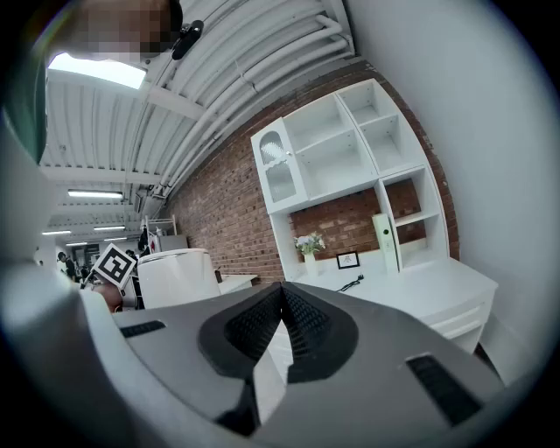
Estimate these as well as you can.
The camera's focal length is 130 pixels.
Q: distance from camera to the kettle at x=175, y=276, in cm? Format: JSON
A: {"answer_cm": 15}
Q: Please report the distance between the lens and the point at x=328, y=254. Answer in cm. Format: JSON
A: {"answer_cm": 104}
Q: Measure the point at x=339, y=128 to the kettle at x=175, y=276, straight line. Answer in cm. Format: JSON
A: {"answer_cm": 122}
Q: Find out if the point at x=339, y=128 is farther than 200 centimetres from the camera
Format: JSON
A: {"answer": false}
